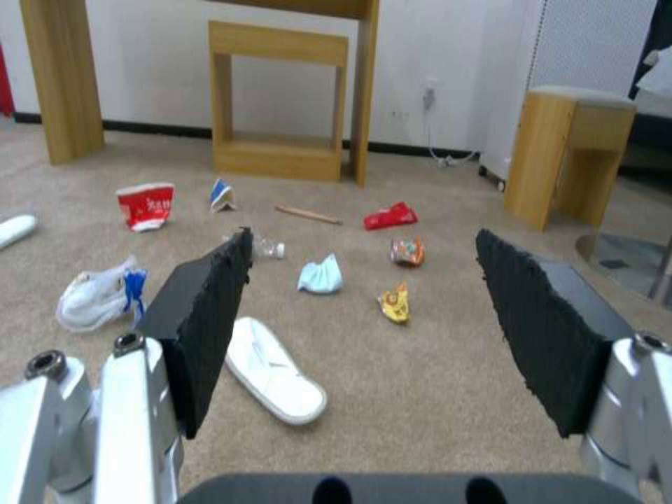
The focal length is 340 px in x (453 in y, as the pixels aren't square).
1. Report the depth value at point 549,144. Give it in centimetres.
132.7 cm
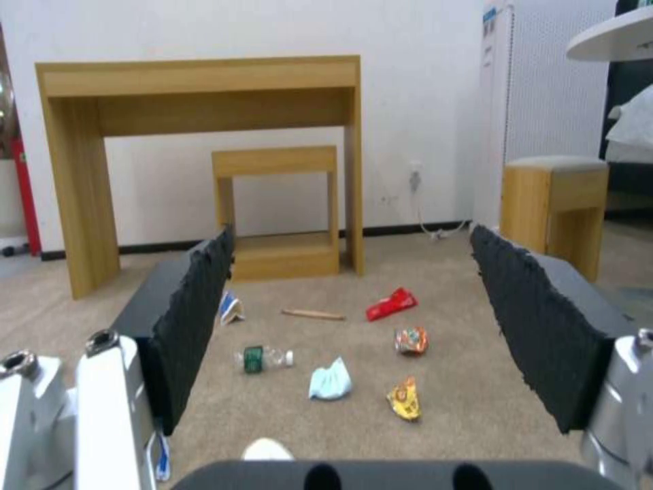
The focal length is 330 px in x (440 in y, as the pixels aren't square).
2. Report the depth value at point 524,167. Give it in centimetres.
140.2 cm
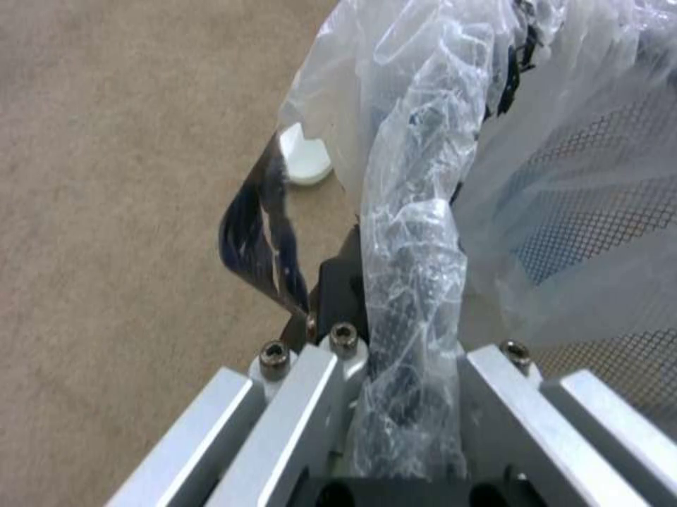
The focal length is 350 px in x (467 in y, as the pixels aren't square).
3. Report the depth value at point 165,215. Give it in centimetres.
52.8 cm
